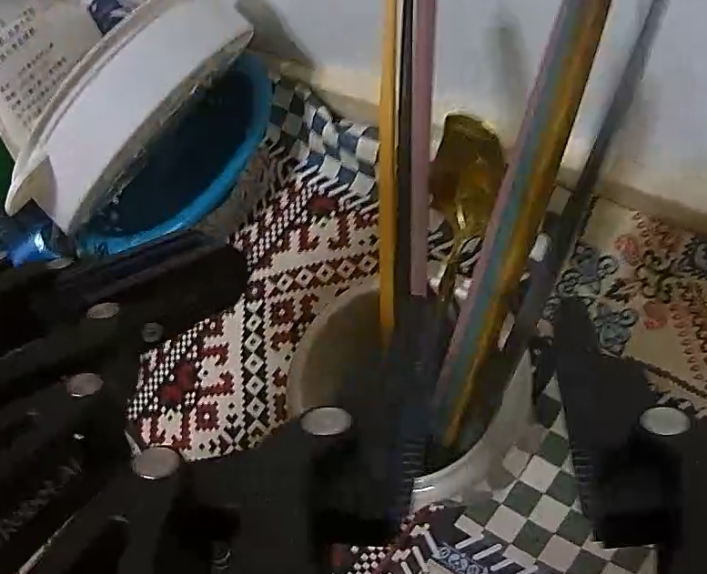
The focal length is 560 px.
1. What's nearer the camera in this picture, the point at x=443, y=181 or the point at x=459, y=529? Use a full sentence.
Between the point at x=443, y=181 and the point at x=459, y=529, the one closer to the camera is the point at x=443, y=181.
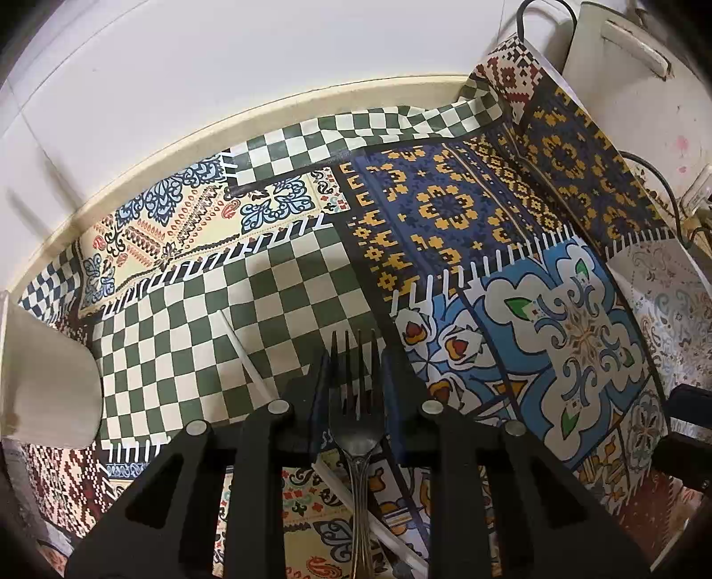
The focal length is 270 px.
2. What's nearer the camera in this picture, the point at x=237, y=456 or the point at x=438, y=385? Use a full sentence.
Between the point at x=237, y=456 and the point at x=438, y=385, the one closer to the camera is the point at x=237, y=456.
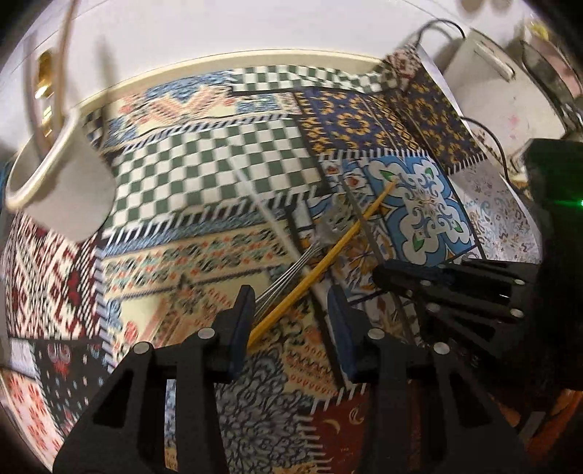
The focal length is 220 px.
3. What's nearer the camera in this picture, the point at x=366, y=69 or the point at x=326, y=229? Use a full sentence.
Between the point at x=366, y=69 and the point at x=326, y=229, the one closer to the camera is the point at x=326, y=229.
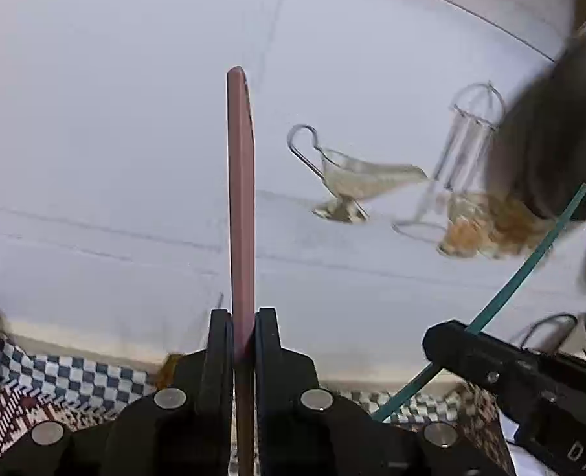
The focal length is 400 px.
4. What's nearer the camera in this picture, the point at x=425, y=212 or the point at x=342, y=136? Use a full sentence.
Between the point at x=425, y=212 and the point at x=342, y=136, the one closer to the camera is the point at x=342, y=136.
